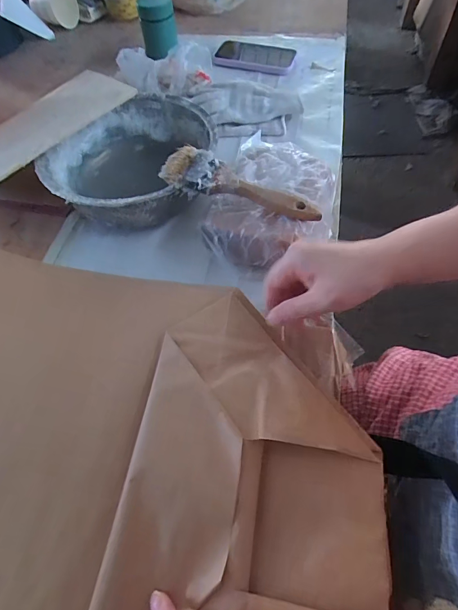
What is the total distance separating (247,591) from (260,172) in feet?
1.289

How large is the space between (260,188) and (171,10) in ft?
1.671

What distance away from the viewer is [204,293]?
34.9 cm

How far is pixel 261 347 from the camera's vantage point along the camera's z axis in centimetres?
31.9

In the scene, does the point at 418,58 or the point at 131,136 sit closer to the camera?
the point at 131,136

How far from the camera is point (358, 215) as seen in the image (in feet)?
4.449

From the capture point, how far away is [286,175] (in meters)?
0.414

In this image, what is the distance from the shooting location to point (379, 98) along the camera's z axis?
1691 mm

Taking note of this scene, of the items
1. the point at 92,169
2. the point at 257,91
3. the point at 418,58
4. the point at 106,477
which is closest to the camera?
the point at 106,477

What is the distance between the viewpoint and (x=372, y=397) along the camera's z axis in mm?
413

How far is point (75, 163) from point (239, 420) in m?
0.413

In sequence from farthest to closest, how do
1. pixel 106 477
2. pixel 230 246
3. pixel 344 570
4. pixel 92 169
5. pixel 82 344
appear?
pixel 92 169 → pixel 230 246 → pixel 82 344 → pixel 106 477 → pixel 344 570

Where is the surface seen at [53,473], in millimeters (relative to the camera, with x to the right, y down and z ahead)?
(-142, 136, 286)

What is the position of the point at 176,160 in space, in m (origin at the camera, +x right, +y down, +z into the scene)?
(-0.056, -0.155, 0.380)

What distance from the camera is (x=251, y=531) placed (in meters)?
0.241

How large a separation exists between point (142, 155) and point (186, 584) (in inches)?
18.66

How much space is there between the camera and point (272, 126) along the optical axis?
548 mm

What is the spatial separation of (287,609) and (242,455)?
3.61 inches

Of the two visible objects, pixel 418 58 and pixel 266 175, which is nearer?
pixel 266 175

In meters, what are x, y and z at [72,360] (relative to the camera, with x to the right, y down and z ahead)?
(-0.152, 0.053, 0.344)

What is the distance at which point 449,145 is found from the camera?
59.93 inches

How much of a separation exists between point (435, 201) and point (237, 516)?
152.1 cm

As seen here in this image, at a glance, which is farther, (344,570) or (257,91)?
(257,91)
